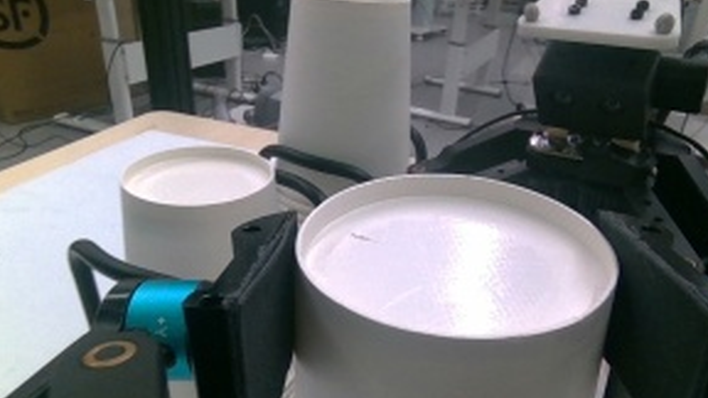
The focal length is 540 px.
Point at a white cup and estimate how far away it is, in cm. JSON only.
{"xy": [197, 190], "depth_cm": 18.4}
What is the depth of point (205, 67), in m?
2.687
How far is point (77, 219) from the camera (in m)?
0.429
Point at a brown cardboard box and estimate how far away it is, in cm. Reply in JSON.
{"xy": [23, 20], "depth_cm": 210.0}
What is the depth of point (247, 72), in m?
3.007
